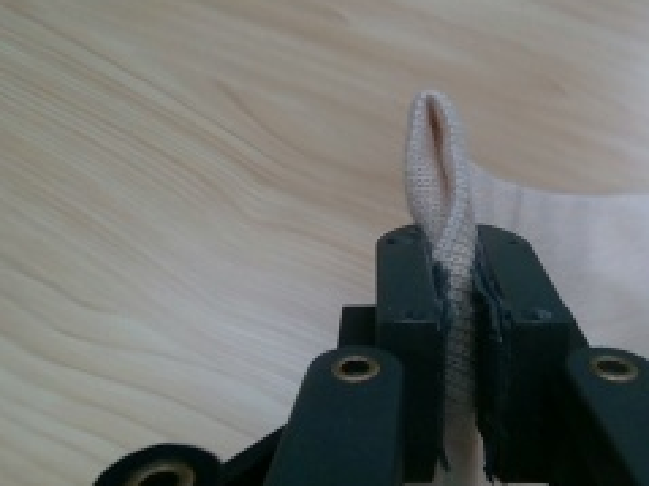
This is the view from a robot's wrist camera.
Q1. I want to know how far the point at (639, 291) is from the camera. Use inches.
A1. 6.9 inches.

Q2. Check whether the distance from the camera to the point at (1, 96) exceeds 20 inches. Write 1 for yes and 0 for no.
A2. 0

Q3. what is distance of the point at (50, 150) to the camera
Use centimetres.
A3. 23.4 centimetres.

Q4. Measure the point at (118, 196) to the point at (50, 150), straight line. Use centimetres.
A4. 3.8 centimetres.

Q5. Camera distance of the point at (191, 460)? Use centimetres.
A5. 6.0 centimetres.

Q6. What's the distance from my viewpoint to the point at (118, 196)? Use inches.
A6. 8.6 inches.

